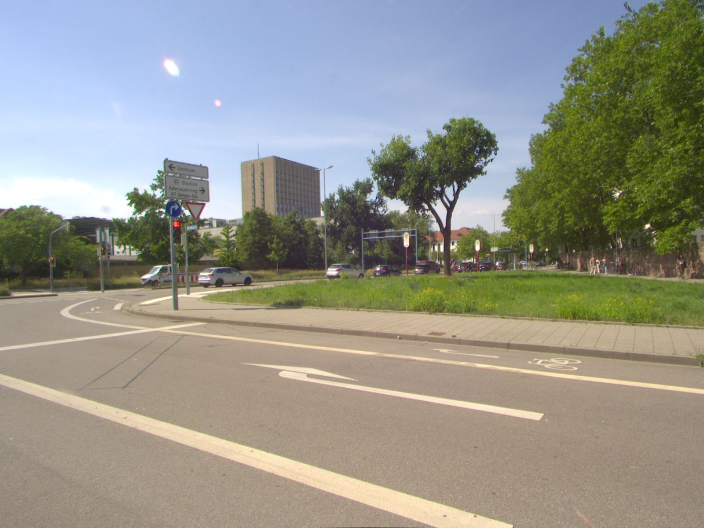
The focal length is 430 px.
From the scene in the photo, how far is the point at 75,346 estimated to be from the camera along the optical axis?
9255 millimetres

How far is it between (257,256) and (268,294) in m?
54.5

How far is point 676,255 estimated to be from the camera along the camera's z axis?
97.9 feet

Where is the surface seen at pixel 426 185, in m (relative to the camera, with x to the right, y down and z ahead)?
(4.84, -4.91, 27.92)

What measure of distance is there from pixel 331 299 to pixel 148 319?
6.16m

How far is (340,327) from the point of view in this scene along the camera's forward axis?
1071 centimetres

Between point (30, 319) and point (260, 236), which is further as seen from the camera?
point (260, 236)

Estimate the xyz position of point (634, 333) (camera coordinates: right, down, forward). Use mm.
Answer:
(5843, 1381, 8663)

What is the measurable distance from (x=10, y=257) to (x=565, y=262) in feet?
211

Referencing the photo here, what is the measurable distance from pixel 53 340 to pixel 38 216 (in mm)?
42491

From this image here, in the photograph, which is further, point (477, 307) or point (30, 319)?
point (30, 319)

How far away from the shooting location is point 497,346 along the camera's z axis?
328 inches

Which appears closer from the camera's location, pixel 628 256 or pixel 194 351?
pixel 194 351

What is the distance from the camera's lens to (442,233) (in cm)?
2972

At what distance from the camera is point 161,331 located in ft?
37.6

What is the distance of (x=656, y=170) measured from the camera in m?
23.4

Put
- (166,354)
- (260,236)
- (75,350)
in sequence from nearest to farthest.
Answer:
(166,354) < (75,350) < (260,236)

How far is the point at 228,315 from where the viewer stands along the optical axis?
543 inches

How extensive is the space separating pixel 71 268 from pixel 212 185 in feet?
167

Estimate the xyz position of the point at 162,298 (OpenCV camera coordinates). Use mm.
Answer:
(-9229, 1631, 21473)

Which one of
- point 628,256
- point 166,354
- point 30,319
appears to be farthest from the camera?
point 628,256

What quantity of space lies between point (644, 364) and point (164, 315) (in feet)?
44.9

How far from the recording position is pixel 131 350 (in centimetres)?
876
